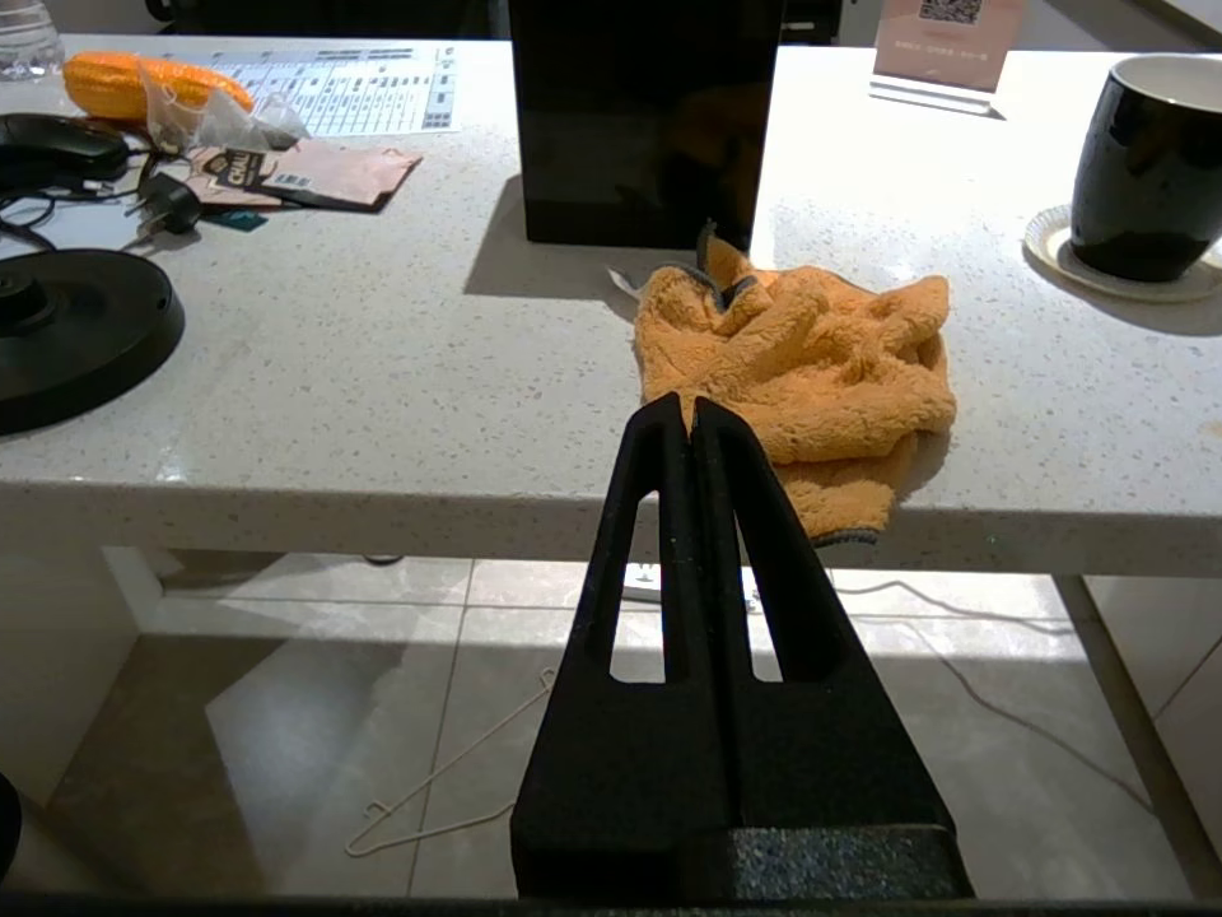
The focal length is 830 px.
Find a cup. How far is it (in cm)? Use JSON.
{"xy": [1200, 116], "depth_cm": 38.1}
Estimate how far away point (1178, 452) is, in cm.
34.2
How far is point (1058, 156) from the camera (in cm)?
55.4
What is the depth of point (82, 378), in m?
0.32
